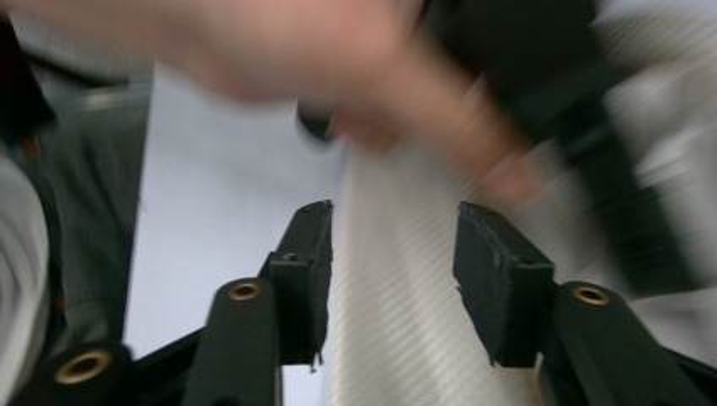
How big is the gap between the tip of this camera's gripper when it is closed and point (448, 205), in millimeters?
61

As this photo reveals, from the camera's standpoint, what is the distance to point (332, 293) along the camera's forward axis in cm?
15.0

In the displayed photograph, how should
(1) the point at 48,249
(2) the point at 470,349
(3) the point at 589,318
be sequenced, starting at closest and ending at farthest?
(3) the point at 589,318 < (2) the point at 470,349 < (1) the point at 48,249

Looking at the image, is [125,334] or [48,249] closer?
[125,334]

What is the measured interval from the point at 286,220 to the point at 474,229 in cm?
10.3

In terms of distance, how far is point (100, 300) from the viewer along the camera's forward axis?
0.815 ft

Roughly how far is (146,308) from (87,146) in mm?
236

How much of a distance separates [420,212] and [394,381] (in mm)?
69

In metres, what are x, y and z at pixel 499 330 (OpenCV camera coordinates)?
(0.028, 0.025, 0.072)

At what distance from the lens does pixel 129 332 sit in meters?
0.149

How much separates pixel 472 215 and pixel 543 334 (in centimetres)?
3.1

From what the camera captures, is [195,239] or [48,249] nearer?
[195,239]

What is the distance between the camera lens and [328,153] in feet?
0.599

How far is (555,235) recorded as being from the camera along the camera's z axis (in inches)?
6.38

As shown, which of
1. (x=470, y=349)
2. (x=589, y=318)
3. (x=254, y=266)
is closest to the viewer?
(x=589, y=318)

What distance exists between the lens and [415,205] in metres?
0.165

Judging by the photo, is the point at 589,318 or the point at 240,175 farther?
the point at 240,175

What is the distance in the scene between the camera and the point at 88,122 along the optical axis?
32.9 centimetres

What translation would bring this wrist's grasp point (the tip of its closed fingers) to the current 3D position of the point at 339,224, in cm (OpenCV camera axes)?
(-1.7, 0.3, 5.2)

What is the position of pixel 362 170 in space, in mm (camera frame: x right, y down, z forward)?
(2, -15, 175)

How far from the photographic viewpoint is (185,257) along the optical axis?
0.540 feet

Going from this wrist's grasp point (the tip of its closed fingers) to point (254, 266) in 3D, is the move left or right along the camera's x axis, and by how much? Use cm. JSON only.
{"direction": "left", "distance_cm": 5.4}

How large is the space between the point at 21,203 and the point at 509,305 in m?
0.353

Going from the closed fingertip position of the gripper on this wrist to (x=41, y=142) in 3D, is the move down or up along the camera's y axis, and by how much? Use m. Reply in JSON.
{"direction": "up", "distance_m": 0.058}

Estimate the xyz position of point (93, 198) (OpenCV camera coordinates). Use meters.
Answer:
(-0.208, -0.003, 0.288)

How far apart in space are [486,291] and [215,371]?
5.5 cm

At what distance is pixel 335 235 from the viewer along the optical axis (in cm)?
16.2
